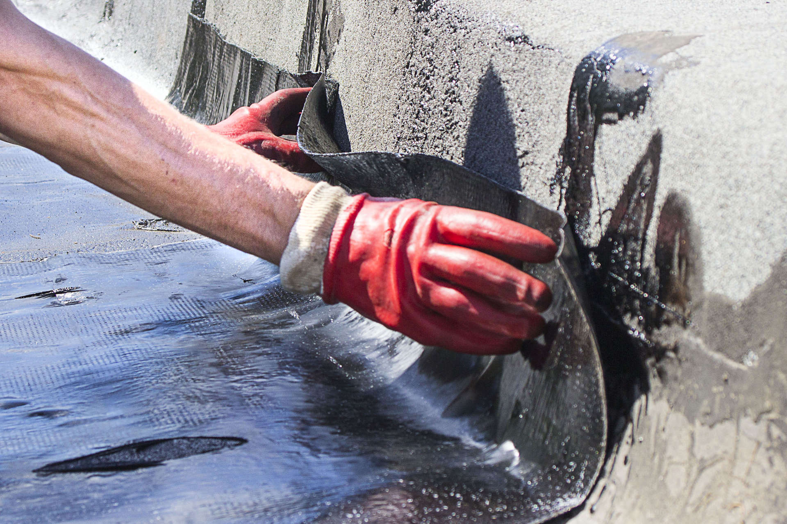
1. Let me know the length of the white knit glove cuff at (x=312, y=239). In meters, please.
roughly 0.090 meters
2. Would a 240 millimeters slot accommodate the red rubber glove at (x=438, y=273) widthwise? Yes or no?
yes
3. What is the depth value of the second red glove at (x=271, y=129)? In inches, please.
roughly 46.7 inches
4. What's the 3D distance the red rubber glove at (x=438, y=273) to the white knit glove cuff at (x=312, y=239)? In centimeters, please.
roughly 11.3 centimeters
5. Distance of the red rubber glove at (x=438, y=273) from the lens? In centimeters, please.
roughly 70.0 centimeters
